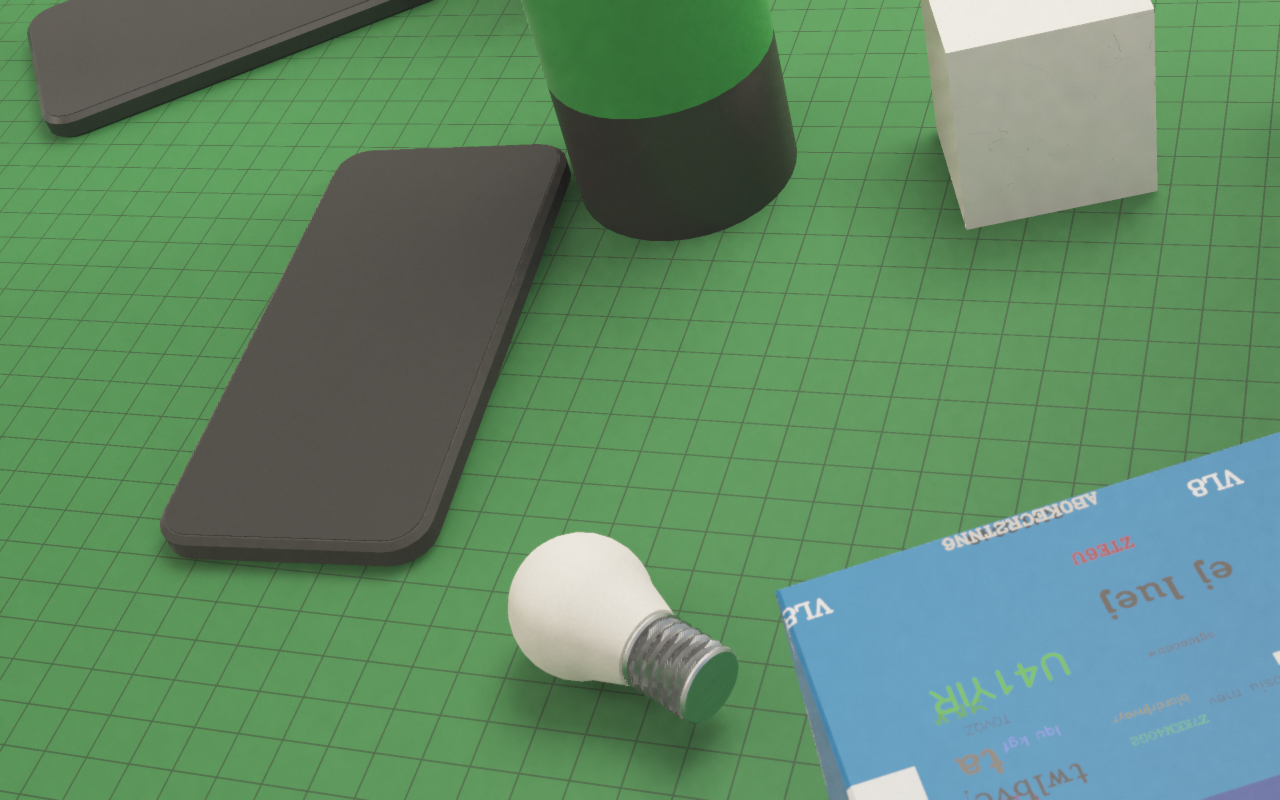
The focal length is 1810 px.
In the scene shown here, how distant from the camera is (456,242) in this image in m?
0.477

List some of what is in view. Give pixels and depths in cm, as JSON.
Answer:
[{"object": "block", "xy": [1043, 102], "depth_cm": 42.4}, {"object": "phone", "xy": [372, 361], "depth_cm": 45.0}]

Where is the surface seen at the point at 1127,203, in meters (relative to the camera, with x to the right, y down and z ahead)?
(0.120, -0.048, 0.444)

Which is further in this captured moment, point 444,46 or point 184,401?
point 444,46

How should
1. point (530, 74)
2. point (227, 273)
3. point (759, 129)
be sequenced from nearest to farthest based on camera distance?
point (759, 129) < point (227, 273) < point (530, 74)

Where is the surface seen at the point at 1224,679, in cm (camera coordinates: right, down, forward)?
(8.7, 4.2, 27.0)

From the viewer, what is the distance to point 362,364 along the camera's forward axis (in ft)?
1.478

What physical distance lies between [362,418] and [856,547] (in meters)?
0.127

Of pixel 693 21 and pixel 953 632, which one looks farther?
pixel 693 21

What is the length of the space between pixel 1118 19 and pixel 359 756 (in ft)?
0.766

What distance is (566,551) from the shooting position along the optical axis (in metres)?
0.363

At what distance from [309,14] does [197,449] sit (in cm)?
19.0

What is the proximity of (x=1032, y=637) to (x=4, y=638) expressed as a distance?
25.3 centimetres

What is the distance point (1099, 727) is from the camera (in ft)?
0.883

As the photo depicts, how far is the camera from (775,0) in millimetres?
539

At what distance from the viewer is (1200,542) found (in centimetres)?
28.8

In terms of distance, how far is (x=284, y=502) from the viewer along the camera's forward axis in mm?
422

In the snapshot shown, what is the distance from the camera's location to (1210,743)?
26.3 centimetres
